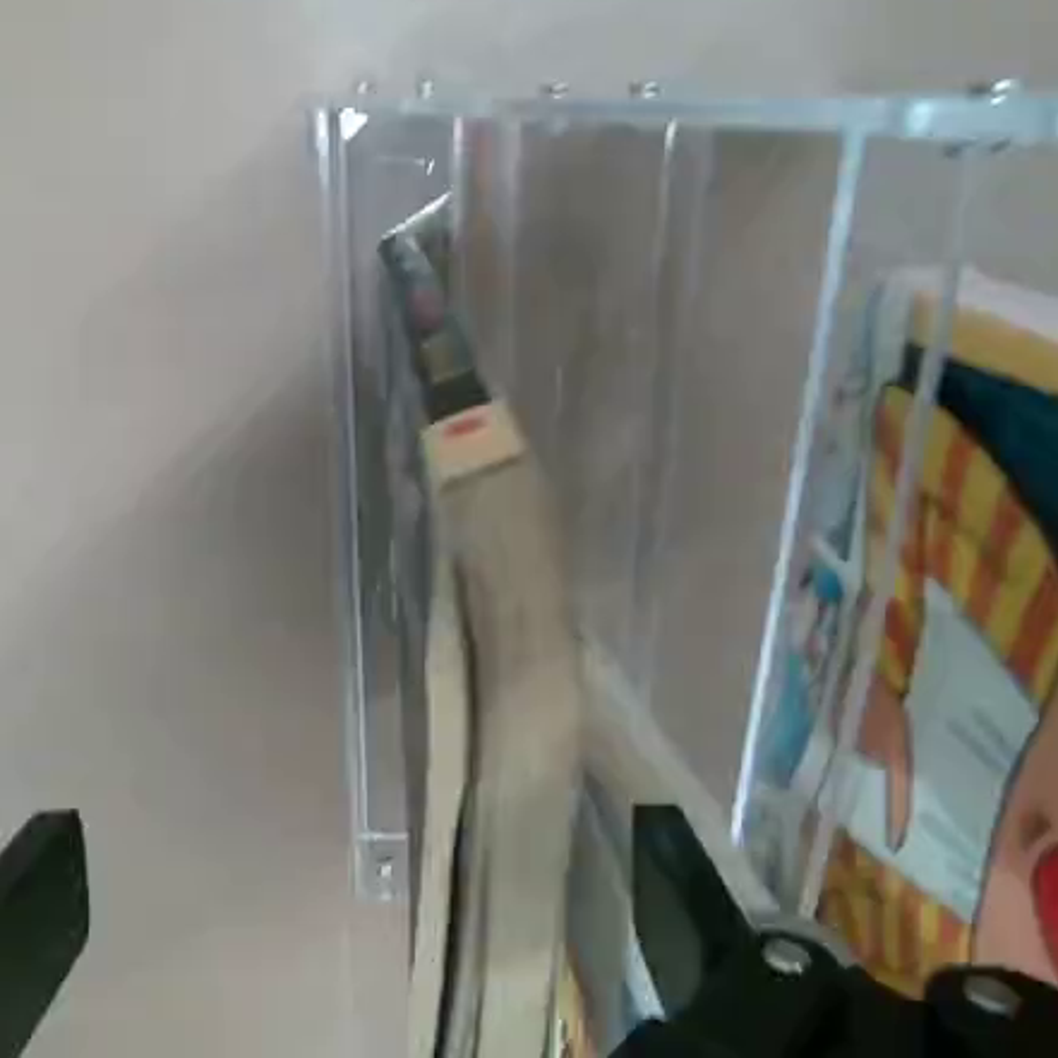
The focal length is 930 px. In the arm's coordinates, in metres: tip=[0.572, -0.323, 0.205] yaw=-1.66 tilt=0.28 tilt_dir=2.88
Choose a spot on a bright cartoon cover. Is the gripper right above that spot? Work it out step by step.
Bright cartoon cover: pixel (946, 653)
Where the gripper would land: (423, 427)
Gap right in the picture ≈ 0.085 m
Gap up in the picture ≈ 0.037 m (as if seen from straight overhead; perspective puts the point's pixel below the landing spot)
Picture right, in the arm's axes = (cos(yaw), sin(yaw)) = (cos(-1.66), sin(-1.66)) = (-0.089, -0.996)
Picture up, in the arm's axes = (-sin(yaw), cos(yaw)) = (0.996, -0.089)
Move = gap right * picture right + gap up * picture up = 0.085 * (-0.089, -0.996) + 0.037 * (0.996, -0.089) = (0.029, -0.088) m
Target = tip + move = (0.572, -0.323) + (0.029, -0.088) = (0.601, -0.411) m
Length of the move = sqrt(0.029^2 + (-0.088)^2) = 0.093 m
Lined up (within 0.02 m)? 0.093 >= 0.02, so no
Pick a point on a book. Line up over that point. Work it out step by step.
Book: pixel (488, 627)
Where the gripper would land: (423, 427)
Gap right in the picture ≈ 0.019 m
Gap up in the picture ≈ 0.050 m (as if seen from straight overhead; perspective puts the point's pixel below the landing spot)
Picture right, in the arm's axes = (cos(yaw), sin(yaw)) = (cos(-1.66), sin(-1.66)) = (-0.089, -0.996)
Picture up, in the arm's axes = (-sin(yaw), cos(yaw)) = (0.996, -0.089)
Move = gap right * picture right + gap up * picture up = 0.019 * (-0.089, -0.996) + 0.050 * (0.996, -0.089) = (0.048, -0.023) m
Target = tip + move = (0.572, -0.323) + (0.048, -0.023) = (0.620, -0.346) m
Length of the move = sqrt(0.048^2 + (-0.023)^2) = 0.053 m
Lined up before moving (within 0.02 m)? 0.053 >= 0.02, so no
